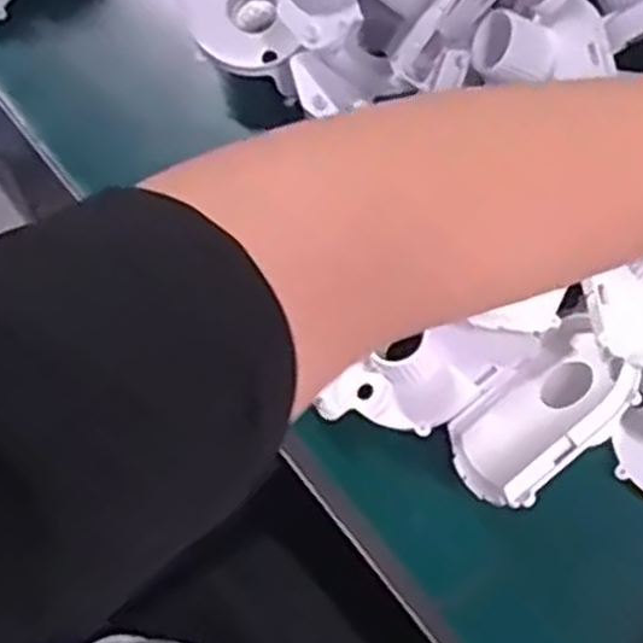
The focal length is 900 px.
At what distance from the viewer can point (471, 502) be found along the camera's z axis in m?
0.372

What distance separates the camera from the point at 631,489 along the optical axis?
0.360m

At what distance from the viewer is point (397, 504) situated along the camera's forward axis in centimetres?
38.1

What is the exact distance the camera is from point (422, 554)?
37.3 cm

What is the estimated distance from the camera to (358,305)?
0.832ft

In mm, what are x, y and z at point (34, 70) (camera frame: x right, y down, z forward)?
(-143, -130, 496)

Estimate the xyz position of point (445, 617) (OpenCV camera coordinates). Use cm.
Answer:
(5.2, 12.0, 36.6)

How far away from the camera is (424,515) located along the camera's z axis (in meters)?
0.377

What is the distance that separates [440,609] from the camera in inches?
14.45

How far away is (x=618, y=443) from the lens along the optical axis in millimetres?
364

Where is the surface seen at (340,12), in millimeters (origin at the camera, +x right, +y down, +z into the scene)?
(10, -133, 389)

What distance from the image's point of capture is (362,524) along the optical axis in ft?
1.256
